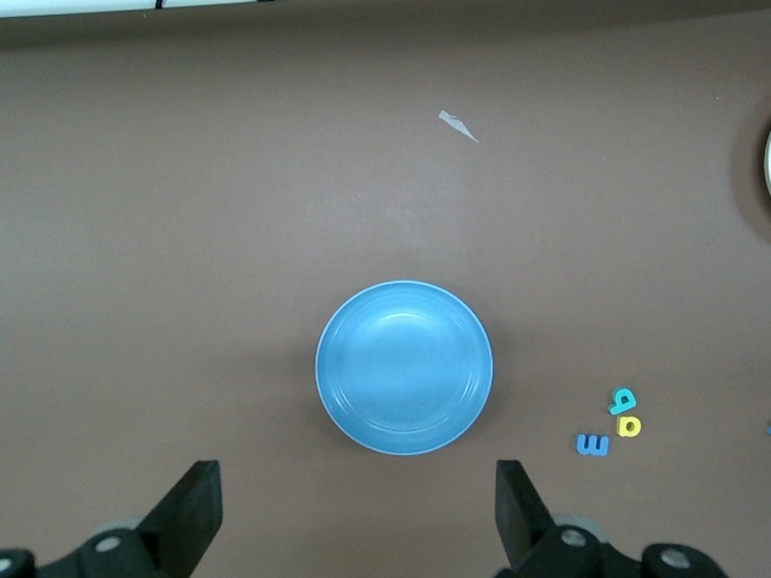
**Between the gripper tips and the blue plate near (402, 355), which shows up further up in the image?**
the blue plate near (402, 355)

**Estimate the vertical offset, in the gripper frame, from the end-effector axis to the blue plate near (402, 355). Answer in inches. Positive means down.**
1.6

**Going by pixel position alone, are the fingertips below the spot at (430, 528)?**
no

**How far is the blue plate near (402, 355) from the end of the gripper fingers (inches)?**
14.7

